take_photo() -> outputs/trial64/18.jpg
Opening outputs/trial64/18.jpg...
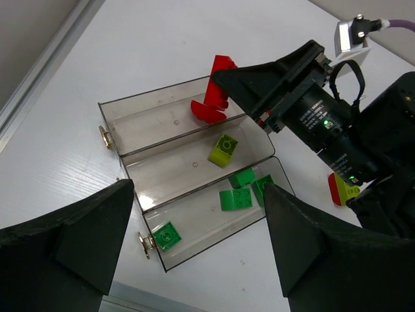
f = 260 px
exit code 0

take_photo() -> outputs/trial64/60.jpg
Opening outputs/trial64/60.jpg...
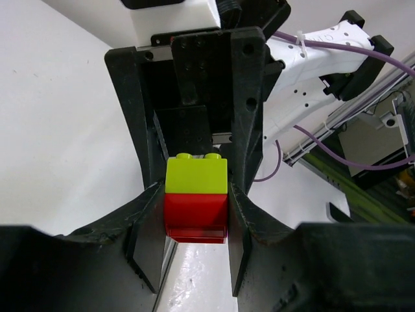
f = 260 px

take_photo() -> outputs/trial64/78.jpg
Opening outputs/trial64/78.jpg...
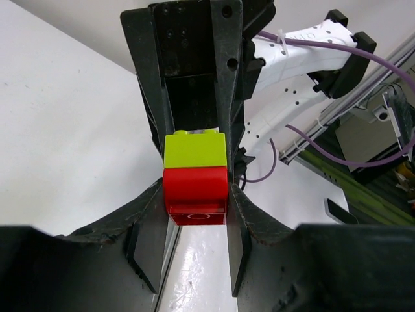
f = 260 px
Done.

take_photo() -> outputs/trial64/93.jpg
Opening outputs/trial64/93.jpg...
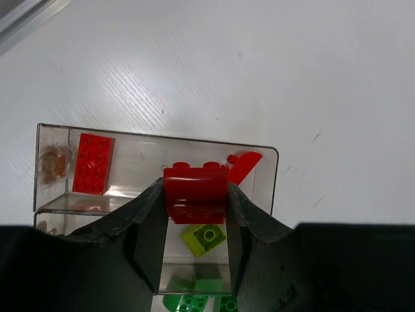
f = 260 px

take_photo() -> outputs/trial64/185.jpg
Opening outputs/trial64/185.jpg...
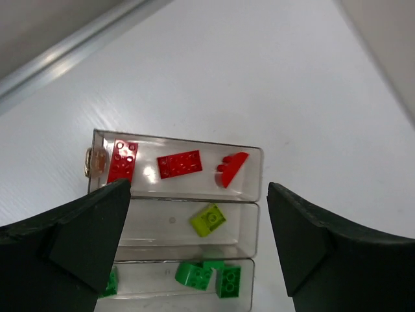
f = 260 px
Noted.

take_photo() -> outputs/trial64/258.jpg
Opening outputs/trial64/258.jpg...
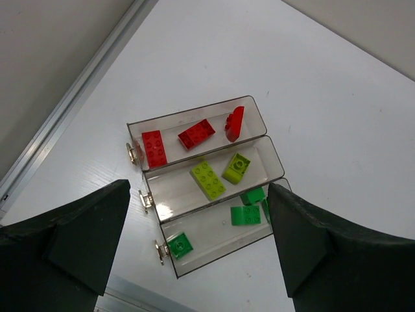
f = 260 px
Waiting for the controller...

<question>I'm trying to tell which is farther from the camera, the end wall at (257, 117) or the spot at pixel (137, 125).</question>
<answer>The end wall at (257, 117)</answer>
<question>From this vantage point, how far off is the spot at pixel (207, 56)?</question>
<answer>53.1 centimeters</answer>
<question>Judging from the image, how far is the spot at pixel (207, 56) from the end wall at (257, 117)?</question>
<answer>16.9 centimeters</answer>
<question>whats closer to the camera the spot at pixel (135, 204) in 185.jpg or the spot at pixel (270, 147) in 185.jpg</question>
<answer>The spot at pixel (135, 204) in 185.jpg</answer>
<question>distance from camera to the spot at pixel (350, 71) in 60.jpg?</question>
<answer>40.6 centimeters</answer>
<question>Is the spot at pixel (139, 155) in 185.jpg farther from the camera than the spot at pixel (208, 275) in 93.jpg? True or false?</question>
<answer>True</answer>
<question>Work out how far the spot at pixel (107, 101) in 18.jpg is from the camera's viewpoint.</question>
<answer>37.2 centimeters</answer>
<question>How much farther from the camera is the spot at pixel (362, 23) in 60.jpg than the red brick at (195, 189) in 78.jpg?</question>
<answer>26.3 centimeters</answer>
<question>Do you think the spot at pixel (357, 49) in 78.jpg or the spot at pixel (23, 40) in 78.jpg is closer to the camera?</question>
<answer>The spot at pixel (357, 49) in 78.jpg</answer>
